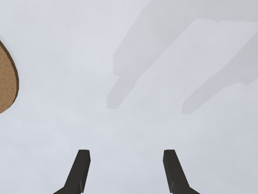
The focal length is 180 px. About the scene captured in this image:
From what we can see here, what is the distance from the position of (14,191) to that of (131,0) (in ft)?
0.893

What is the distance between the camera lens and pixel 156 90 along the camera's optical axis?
0.523 ft

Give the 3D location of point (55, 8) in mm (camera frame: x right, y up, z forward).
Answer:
(-53, 64, 133)

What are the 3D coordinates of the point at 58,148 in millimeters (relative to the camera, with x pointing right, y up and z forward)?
(-78, -57, 197)

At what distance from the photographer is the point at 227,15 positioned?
0.428ft

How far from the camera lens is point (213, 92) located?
6.21 inches

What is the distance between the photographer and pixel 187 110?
0.167 m

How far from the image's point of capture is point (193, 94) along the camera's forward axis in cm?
15.9

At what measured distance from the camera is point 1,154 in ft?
0.676

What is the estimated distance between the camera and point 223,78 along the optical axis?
0.498ft

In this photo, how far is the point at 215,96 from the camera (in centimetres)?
15.9

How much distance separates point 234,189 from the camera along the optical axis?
0.699 feet

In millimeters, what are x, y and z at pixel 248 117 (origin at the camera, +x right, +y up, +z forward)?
(109, -19, 167)

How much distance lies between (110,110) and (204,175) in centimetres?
13.4

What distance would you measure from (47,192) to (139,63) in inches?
8.29

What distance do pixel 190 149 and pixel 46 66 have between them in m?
0.160

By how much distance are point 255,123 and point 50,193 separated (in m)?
0.253
